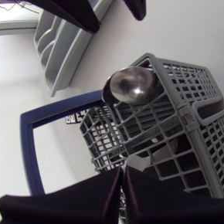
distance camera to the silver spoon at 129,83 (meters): 0.12
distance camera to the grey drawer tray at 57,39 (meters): 0.39
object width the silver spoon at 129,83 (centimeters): 4
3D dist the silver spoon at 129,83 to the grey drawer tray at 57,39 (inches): 15
